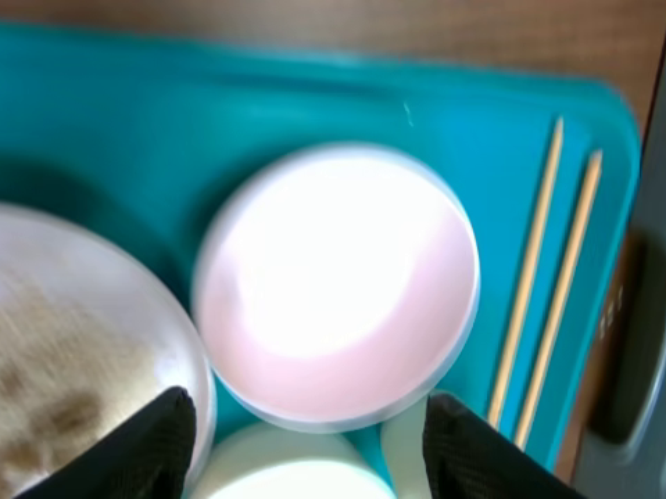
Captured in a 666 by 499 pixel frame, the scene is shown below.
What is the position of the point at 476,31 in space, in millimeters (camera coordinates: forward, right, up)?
(212, 66, 102)

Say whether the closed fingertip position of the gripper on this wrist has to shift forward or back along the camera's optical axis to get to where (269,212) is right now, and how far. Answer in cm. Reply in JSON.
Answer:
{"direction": "forward", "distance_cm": 10.9}

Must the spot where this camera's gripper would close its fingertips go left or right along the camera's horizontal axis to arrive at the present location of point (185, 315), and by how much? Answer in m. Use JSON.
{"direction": "left", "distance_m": 0.061}

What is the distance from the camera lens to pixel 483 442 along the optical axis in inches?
2.77

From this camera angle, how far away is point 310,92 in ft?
0.65

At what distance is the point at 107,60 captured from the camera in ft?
0.55

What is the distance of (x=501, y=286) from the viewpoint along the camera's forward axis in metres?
0.26

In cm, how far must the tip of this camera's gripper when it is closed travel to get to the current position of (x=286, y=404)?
10.8

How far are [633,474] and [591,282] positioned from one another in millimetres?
137

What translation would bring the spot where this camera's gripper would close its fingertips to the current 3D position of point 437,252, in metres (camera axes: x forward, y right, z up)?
(0.109, 0.052, 0.032)

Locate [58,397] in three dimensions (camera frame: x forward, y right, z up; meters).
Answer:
(0.196, -0.124, -0.067)

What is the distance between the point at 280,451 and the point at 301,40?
188 mm

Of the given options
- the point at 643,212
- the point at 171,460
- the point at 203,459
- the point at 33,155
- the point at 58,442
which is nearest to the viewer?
the point at 171,460

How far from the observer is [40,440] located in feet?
0.64

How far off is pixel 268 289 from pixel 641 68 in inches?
8.88

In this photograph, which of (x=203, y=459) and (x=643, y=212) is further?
(x=643, y=212)

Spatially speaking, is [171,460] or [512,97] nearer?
[171,460]

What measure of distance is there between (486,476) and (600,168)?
23.2 cm

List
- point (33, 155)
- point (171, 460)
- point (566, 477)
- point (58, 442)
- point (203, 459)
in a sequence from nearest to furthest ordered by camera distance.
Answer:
point (171, 460) < point (33, 155) < point (58, 442) < point (203, 459) < point (566, 477)

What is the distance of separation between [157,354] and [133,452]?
16.0 cm

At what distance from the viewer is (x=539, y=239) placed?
25.5 cm

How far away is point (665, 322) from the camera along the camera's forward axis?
266 mm

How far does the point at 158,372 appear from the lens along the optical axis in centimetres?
21.5

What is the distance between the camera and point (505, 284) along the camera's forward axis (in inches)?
10.30

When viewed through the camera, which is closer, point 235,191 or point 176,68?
point 176,68

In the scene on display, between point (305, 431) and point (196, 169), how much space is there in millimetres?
138

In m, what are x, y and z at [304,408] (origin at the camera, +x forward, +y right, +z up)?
(0.199, -0.013, -0.070)
